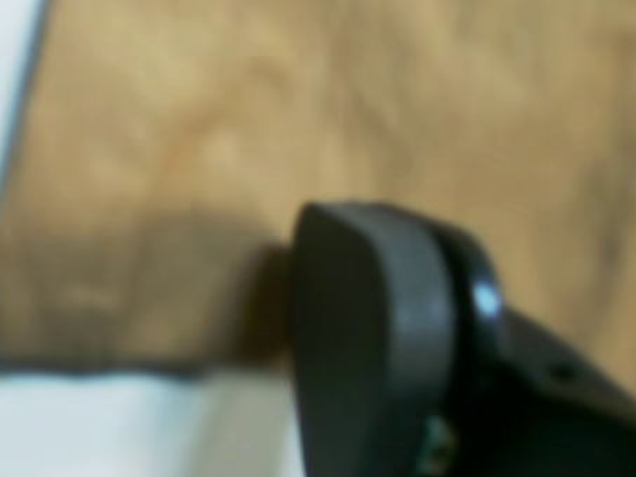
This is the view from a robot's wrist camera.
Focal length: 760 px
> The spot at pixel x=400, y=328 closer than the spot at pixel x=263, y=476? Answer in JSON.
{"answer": true}
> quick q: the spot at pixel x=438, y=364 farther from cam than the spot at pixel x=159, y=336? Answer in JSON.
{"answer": false}
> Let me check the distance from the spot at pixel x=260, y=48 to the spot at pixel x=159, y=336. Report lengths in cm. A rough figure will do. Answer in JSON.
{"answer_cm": 5}
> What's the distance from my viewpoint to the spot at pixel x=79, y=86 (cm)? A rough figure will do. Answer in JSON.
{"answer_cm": 12}
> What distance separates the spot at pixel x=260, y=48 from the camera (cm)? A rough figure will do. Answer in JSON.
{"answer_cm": 13}
